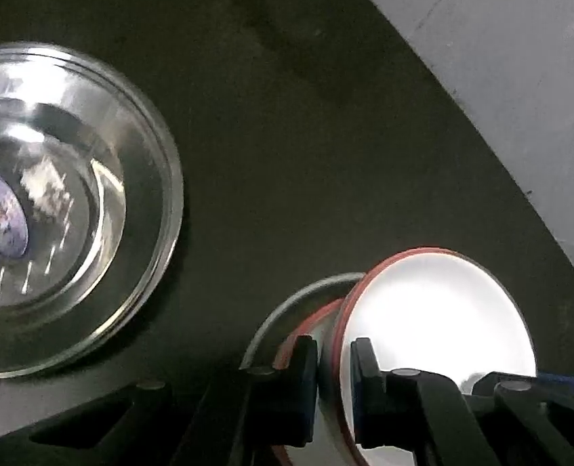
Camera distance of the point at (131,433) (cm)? ~8.1 cm
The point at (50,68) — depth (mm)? ~230 mm
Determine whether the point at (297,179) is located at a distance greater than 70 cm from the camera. Nope
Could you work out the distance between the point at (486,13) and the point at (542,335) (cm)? ~24.1 cm
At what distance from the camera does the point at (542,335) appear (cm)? ~30.9 cm
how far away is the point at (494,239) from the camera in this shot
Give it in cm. ~33.2 cm
